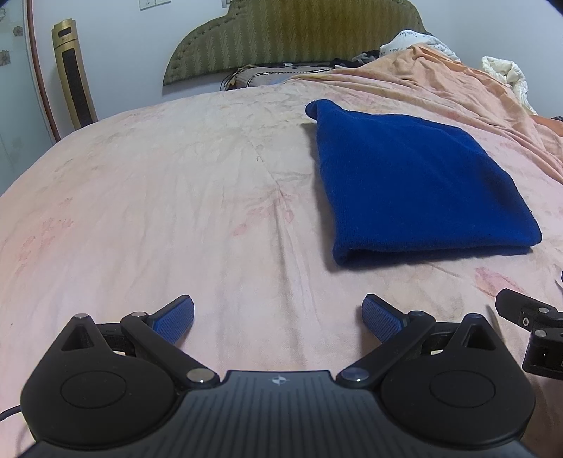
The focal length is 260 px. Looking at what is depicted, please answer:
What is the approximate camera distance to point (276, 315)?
158 millimetres

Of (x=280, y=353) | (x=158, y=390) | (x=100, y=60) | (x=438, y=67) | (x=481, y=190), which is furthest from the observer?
(x=100, y=60)

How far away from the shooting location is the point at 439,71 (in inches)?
21.84

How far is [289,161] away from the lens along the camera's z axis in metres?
0.30

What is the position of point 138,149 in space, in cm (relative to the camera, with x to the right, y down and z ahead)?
(-23.5, -14.1, 37.2)

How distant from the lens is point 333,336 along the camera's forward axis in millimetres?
144

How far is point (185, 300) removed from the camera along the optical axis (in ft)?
0.45

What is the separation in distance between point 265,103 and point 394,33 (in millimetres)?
1599

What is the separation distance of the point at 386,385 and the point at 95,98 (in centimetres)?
166.4

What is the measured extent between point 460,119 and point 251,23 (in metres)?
1.25

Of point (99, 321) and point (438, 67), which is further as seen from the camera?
point (438, 67)

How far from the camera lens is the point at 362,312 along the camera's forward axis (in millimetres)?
148

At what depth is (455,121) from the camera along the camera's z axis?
39.8 centimetres

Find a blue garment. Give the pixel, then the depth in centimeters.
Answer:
[419,183], 20.4 centimeters

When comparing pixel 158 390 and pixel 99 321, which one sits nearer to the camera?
pixel 158 390

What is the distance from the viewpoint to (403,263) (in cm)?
18.1

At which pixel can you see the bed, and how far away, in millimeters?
(158, 197), 265 millimeters

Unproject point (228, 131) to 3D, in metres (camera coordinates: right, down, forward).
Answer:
(-0.084, -0.165, 0.391)

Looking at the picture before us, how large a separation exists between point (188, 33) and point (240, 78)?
1.378ft
